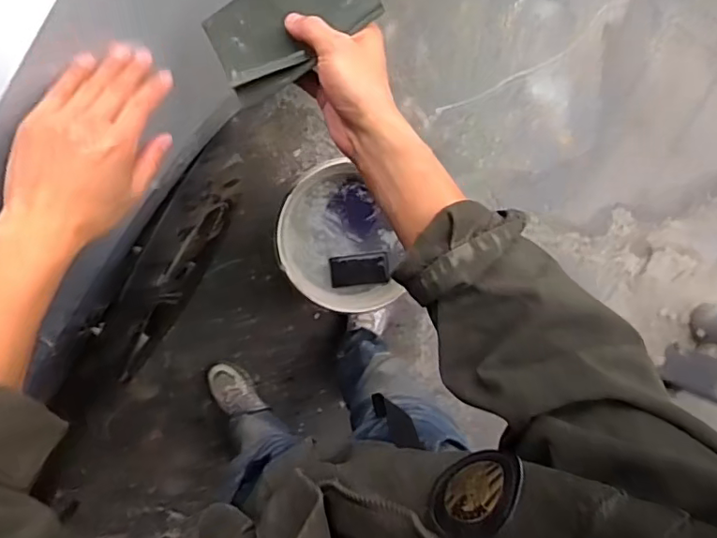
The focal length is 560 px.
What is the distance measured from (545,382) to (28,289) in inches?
13.68

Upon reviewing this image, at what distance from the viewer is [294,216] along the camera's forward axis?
4.076 feet

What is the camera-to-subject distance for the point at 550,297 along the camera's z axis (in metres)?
0.419

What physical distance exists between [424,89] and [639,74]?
56.6cm

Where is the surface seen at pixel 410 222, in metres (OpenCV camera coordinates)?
(0.039, -0.035, 0.431)

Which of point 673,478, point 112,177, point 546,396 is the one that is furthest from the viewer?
point 112,177

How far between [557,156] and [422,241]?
1.199m

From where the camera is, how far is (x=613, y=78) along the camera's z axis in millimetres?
1461

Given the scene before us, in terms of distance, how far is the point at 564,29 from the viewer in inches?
57.48

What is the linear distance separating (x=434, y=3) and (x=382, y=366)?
96.8 cm

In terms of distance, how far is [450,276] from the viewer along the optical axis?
0.410m

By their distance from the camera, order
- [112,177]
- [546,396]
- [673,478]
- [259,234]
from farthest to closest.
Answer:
1. [259,234]
2. [112,177]
3. [546,396]
4. [673,478]

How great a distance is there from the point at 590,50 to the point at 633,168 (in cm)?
33.0

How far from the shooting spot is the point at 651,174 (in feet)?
4.951

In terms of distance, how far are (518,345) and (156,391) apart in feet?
4.142

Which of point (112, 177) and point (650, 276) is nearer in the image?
point (112, 177)

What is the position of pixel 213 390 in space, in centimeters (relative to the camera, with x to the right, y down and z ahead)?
(-36.4, 30.5, 141.4)

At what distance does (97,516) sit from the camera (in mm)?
1395

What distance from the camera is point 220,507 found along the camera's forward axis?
47.8 centimetres

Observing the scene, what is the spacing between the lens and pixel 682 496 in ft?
0.917

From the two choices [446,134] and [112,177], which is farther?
[446,134]

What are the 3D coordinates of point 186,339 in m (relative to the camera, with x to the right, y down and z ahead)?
(-0.443, 0.183, 1.456)

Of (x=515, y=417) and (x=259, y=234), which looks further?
(x=259, y=234)
